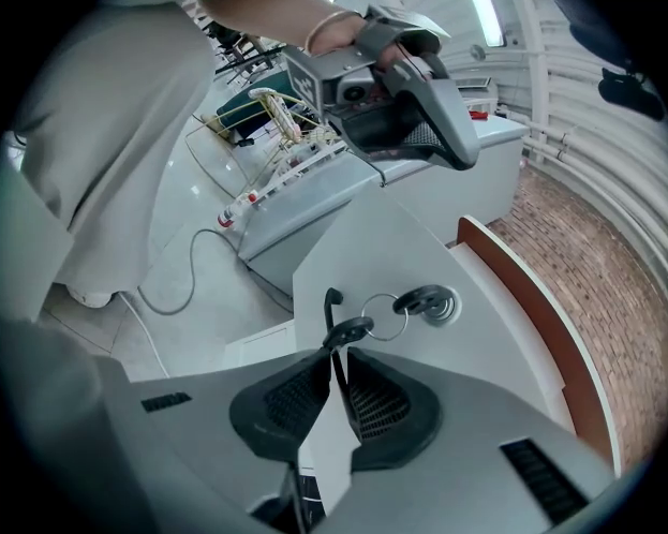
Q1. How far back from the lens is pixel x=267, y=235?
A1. 611 mm

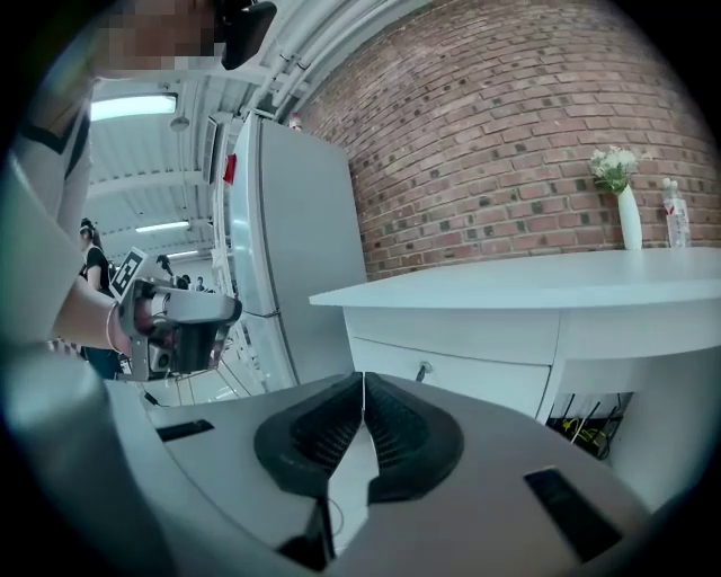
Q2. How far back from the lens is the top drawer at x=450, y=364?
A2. 191 mm

